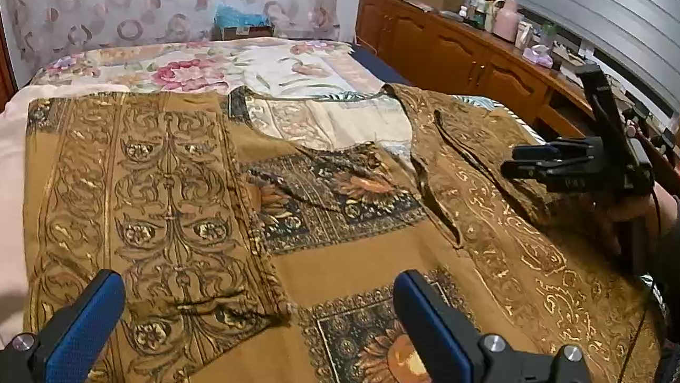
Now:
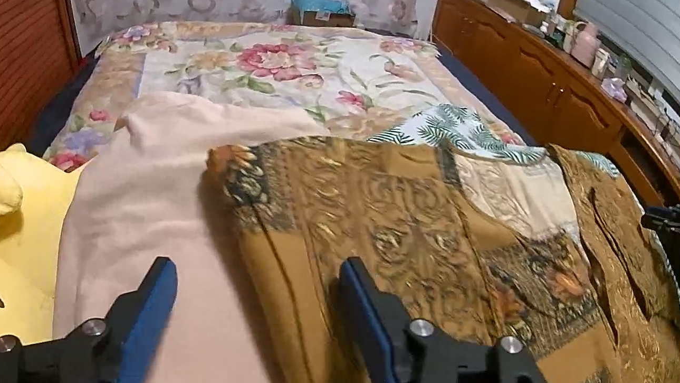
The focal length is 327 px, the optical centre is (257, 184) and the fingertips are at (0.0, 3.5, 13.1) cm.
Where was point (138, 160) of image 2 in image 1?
[2, 121]
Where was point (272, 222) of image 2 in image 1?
[41, 128]
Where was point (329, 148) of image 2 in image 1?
[111, 97]
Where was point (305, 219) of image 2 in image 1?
[66, 129]
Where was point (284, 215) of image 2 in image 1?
[52, 126]
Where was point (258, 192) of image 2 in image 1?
[41, 117]
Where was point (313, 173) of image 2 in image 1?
[86, 108]
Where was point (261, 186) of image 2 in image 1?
[44, 114]
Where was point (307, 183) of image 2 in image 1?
[78, 113]
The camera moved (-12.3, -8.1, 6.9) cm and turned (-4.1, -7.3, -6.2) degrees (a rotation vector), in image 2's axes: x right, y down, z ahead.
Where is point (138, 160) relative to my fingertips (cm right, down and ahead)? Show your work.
Match in image 1: (2, 121)
Lens distortion: too large to triangulate
Depth ≈ 17.4 cm
Right of the camera ≈ -6.7 cm
Down from the camera ≈ -1.4 cm
Offset = (right, down, depth) - fingertips = (-6.7, -1.4, 17.4) - (0.0, 3.5, 13.1) = (-6.7, -4.9, 4.3) cm
If I closed now, would that point be between the fingertips? no
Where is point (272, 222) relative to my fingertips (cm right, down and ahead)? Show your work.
Match in image 1: (41, 128)
Lens distortion: too large to triangulate
Depth ≈ 13.0 cm
Right of the camera = (x - centre x) × depth / focal length = (272 - 257) × 13.0 / 327 = 0.6 cm
Down from the camera = (y - centre y) × depth / focal length = (222 - 184) × 13.0 / 327 = 1.5 cm
Offset = (right, down, depth) - fingertips = (0.6, 1.5, 13.0) - (0.0, 3.5, 13.1) = (0.6, -2.0, -0.1) cm
If I closed now, would that point be between the fingertips? no
